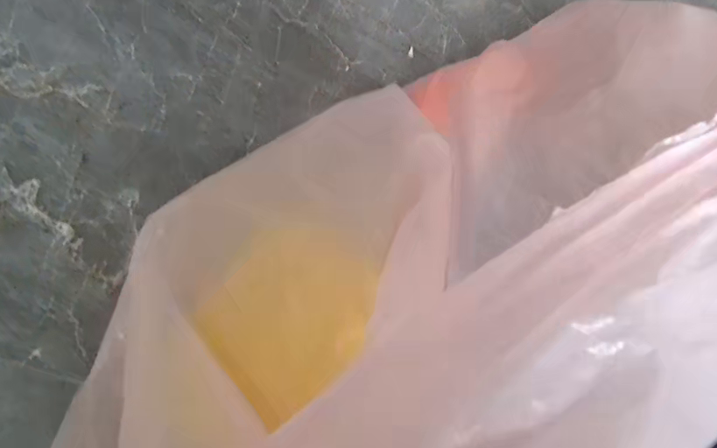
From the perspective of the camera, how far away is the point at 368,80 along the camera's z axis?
233 mm

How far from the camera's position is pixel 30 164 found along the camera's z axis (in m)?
0.175

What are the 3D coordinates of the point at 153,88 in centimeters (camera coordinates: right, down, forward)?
(-6.3, -4.0, 19.4)

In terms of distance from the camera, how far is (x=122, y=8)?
19.4cm

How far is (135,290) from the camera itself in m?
0.179

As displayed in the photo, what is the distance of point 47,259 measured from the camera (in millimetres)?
172

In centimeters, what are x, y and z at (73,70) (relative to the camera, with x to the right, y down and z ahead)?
(-8.3, -4.3, 18.5)

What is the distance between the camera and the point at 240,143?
0.669ft

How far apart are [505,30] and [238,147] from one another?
14.5cm

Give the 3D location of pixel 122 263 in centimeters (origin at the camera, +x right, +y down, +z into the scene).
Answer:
(-6.8, 1.1, 18.0)

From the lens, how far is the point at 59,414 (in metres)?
0.167

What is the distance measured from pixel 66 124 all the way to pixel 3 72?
0.020 m

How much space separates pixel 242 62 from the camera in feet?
0.687

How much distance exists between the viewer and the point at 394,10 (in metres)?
0.245
